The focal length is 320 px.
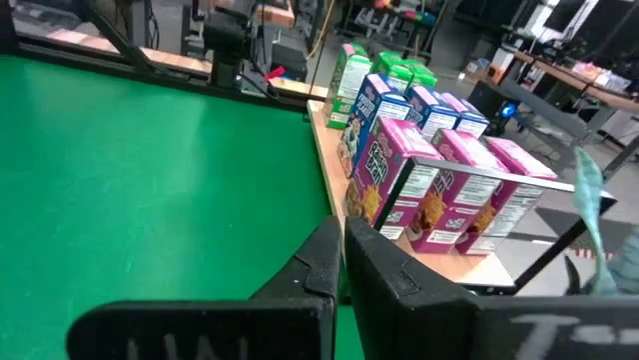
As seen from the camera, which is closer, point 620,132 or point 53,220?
point 53,220

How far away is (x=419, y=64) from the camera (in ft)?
1.79

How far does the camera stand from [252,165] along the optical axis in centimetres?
47.8

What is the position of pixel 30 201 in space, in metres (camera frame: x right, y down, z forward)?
(-0.291, 0.023, 0.327)

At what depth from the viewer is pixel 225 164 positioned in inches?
18.21

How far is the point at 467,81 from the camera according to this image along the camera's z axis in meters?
4.35

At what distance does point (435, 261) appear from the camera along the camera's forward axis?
0.35 metres

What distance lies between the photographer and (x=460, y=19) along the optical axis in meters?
4.18

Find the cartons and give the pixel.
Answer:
[432, 192]

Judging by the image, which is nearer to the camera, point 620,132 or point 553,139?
point 553,139

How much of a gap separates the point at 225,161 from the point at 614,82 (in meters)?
3.56

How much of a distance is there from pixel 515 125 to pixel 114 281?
409.6cm

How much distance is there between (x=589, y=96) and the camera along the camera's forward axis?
2.71 meters

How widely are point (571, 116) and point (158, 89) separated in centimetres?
331.9

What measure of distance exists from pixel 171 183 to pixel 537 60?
11.692 ft

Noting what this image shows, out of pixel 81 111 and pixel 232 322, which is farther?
pixel 81 111

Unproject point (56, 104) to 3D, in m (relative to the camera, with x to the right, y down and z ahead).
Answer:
(-0.382, -0.109, 0.471)

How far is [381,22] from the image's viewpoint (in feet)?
13.45
